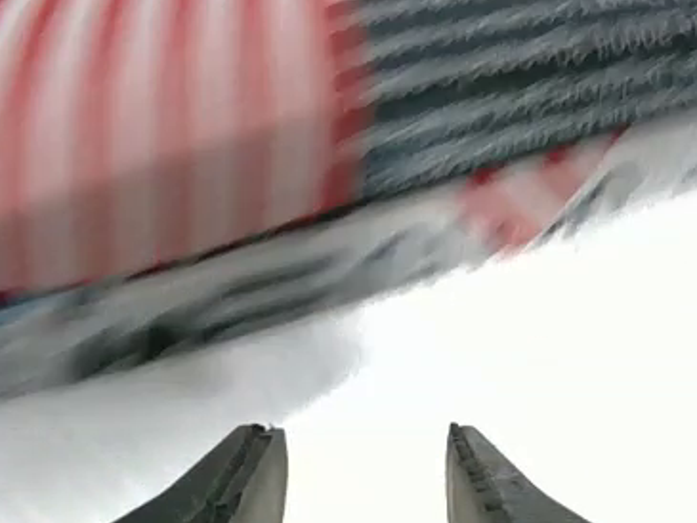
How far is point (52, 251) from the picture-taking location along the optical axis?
108mm

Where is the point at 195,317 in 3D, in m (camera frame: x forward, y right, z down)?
(0.110, -0.020, 0.008)

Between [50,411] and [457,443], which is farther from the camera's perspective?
[50,411]

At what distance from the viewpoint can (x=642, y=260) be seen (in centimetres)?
17.6

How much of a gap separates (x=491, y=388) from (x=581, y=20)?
83 millimetres

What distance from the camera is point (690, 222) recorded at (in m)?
0.177

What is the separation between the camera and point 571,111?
0.113m

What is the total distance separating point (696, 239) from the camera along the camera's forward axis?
0.178 m

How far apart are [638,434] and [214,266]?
12.2 centimetres

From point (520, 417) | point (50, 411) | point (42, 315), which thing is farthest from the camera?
point (520, 417)

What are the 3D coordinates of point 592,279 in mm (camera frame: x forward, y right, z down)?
(174, 52, 4)

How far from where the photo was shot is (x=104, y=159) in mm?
109

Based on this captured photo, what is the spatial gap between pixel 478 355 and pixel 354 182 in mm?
73

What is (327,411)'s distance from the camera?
0.167 metres

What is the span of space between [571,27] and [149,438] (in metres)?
0.105

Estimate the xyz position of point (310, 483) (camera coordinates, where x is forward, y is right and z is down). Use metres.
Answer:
(0.171, -0.008, 0.047)

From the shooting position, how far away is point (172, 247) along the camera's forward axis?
0.357 ft

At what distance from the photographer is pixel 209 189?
0.109 metres

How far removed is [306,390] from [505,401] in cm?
4.4

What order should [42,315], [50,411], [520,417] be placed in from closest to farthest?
1. [42,315]
2. [50,411]
3. [520,417]

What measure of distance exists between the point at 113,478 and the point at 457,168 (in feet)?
0.311
